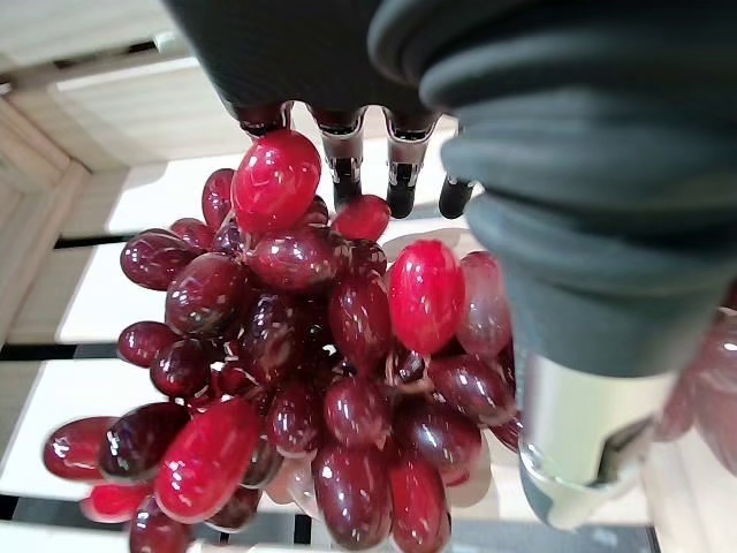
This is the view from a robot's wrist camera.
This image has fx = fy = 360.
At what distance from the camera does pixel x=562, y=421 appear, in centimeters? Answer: about 6.6 centimeters
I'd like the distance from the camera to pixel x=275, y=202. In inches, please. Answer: about 4.1 inches
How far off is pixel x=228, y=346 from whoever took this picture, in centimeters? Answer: about 12.0 centimeters
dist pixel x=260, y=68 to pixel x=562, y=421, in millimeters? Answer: about 93 millimeters
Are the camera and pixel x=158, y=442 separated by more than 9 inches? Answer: nope
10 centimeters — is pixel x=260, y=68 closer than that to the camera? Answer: yep
